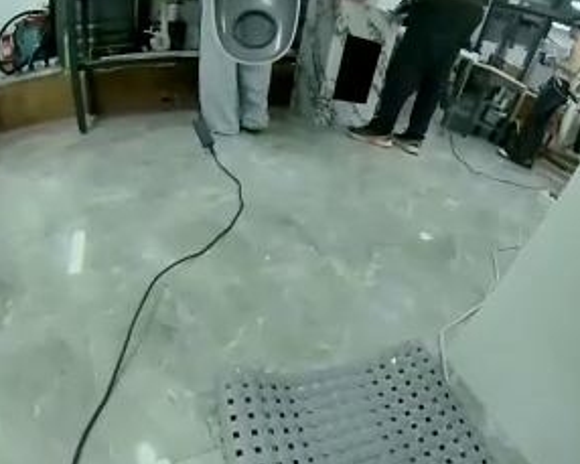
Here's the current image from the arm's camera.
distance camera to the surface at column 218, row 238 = 84.5 cm.
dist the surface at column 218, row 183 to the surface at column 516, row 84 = 328.2 cm.
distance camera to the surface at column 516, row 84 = 265.6 cm.
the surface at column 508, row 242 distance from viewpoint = 109.8 cm.
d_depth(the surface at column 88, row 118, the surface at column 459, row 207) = 47.5 cm.
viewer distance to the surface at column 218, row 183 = 112.7 cm.
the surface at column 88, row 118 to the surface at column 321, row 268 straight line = 181.4 cm.
